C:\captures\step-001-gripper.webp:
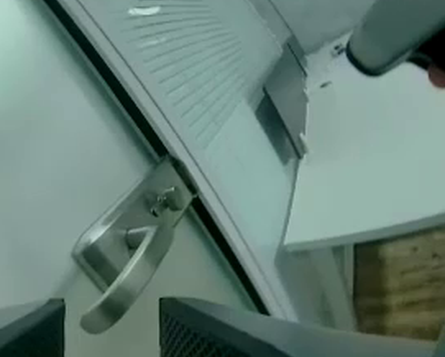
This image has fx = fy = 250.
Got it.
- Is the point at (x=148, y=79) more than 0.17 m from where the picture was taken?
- Yep.
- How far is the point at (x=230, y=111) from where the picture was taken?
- Roughly 0.557 m from the viewpoint.
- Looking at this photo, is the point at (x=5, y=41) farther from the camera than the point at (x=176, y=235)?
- Nope.
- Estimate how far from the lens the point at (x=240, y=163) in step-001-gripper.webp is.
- Depth: 0.514 m.
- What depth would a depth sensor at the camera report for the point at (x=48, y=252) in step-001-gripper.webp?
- It's about 0.174 m away.
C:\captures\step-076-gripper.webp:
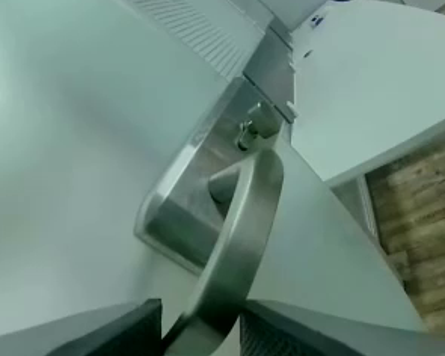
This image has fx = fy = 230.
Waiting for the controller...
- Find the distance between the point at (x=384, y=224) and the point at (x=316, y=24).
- 1.362 m
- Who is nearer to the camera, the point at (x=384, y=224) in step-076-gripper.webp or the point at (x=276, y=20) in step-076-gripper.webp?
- The point at (x=384, y=224) in step-076-gripper.webp sits closer.
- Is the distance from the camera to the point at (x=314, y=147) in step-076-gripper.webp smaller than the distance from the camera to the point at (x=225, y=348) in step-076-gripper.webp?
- Nope.
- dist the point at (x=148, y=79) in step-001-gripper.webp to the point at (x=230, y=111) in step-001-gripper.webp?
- Approximately 0.261 m.
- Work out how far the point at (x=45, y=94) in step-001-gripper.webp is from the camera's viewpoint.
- Its depth is about 0.210 m.
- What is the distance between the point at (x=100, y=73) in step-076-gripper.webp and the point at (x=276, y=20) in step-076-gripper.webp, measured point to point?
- Around 2.025 m.
